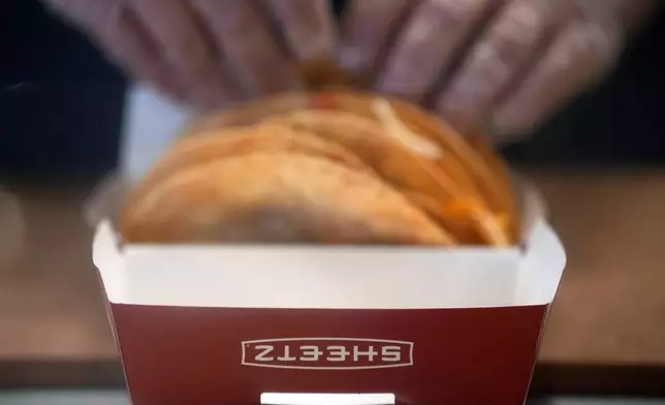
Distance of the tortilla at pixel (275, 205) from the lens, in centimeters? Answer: 47 cm or so.
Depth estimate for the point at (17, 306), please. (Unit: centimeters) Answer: I'd estimate 56 cm.
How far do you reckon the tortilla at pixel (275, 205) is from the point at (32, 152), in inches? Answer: Estimated: 8 in.
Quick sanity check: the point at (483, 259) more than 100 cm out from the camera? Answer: no
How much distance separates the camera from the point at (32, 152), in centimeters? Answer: 62 cm or so.
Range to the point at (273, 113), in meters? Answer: Roughly 0.50 m from the viewpoint.
